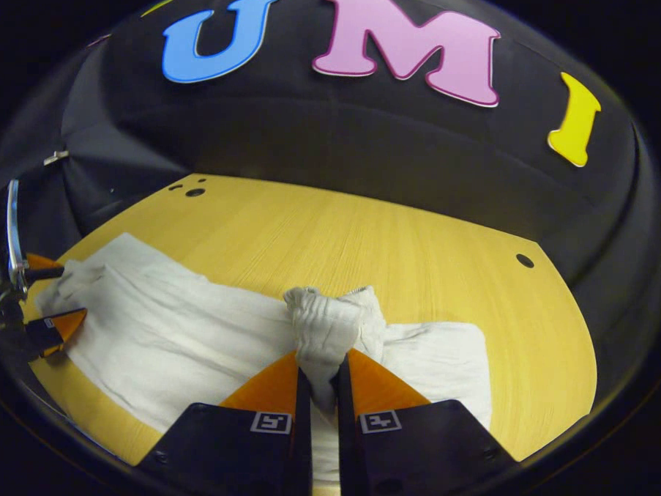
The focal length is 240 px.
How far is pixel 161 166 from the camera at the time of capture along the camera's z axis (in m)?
0.658

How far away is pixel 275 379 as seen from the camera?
0.099 meters

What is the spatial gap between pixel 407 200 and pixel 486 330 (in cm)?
41.9

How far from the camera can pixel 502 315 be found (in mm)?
290

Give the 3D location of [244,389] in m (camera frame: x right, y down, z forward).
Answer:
(-0.039, 0.075, 0.086)

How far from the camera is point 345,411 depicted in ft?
0.242

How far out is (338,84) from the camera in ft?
1.303

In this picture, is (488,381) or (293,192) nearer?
(488,381)

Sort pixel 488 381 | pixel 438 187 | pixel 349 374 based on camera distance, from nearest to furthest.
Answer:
pixel 349 374
pixel 488 381
pixel 438 187

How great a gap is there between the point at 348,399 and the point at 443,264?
376 mm

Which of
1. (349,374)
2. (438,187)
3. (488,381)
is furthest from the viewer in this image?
(438,187)

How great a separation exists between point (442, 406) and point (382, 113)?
54.7 centimetres

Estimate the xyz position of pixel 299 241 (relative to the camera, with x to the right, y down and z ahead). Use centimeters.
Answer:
(-5.6, -1.3, 41.8)

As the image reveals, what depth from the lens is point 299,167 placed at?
585mm

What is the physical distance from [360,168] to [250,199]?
0.935 ft

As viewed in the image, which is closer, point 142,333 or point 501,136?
point 142,333

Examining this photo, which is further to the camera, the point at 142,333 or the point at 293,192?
the point at 293,192

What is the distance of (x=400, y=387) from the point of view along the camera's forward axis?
3.50 inches

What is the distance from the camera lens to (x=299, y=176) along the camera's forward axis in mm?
610

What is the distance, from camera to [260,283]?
321mm

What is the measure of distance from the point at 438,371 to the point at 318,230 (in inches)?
13.58

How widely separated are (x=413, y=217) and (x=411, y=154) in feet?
0.570

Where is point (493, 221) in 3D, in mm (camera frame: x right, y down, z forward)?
(455, -84, 537)
